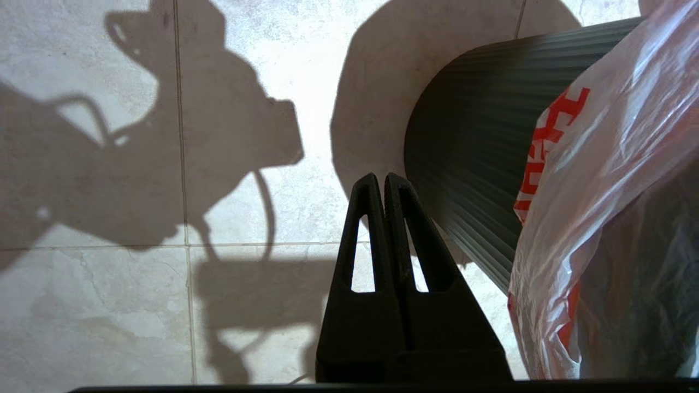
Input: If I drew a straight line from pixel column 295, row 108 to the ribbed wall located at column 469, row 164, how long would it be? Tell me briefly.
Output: Roughly 16.3 cm.
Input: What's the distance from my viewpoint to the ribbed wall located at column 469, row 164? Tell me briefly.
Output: Its depth is about 24.5 cm.
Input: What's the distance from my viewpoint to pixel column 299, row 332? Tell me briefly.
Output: About 40.9 cm from the camera.
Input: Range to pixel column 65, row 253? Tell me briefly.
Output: The depth is 32.1 cm.
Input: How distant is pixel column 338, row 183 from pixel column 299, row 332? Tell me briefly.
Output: It comes to 18.4 cm.
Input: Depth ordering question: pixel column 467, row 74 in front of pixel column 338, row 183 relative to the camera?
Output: Yep.
